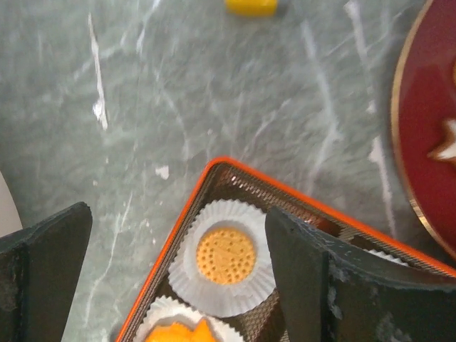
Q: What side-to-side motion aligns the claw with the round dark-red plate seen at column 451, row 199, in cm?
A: right: 21.1 cm
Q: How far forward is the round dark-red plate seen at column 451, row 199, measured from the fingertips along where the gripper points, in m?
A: 0.056 m
